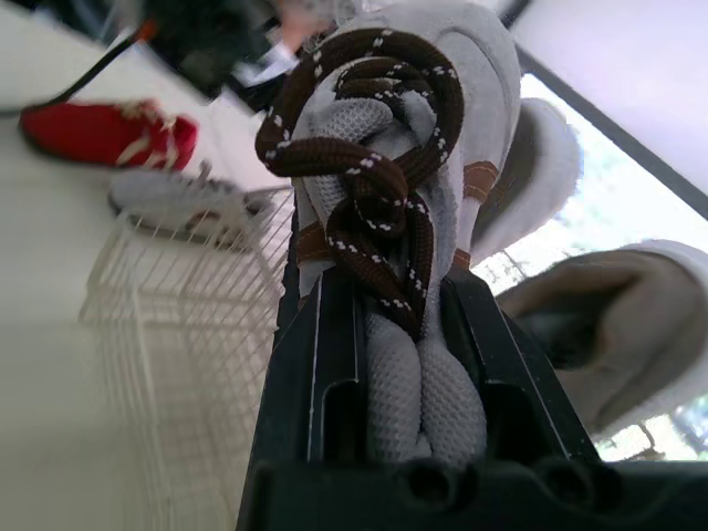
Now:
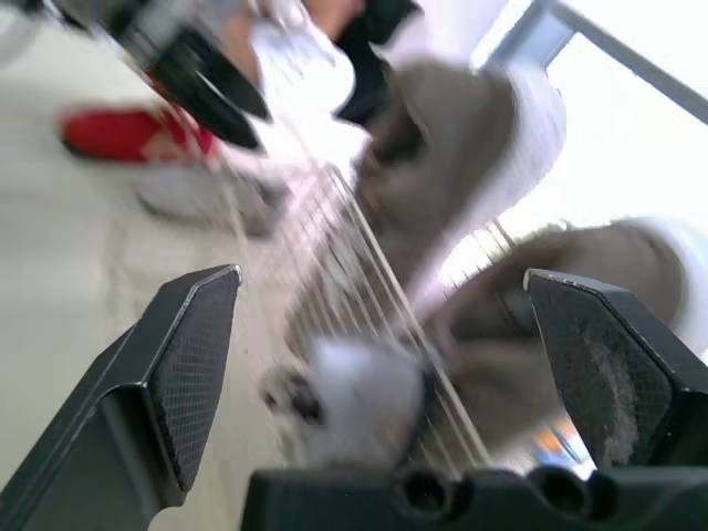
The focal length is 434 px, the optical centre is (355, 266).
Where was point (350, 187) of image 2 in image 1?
hidden
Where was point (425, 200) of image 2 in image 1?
hidden
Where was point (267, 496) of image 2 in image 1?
on the gripper
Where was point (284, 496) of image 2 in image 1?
on the gripper
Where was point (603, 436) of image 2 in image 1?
on the gripper
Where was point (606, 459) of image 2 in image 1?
on the gripper
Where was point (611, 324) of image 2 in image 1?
on the gripper
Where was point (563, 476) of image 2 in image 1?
on the gripper
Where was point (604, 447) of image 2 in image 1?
on the gripper
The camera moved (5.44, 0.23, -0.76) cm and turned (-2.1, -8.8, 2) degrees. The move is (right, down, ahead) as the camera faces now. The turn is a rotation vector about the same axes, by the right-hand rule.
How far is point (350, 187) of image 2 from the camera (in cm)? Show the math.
Match in image 1: hidden, so can't triangulate
Depth ≈ 28.2 cm
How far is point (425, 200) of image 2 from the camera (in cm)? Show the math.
Match in image 1: hidden, so can't triangulate
Depth ≈ 25.3 cm
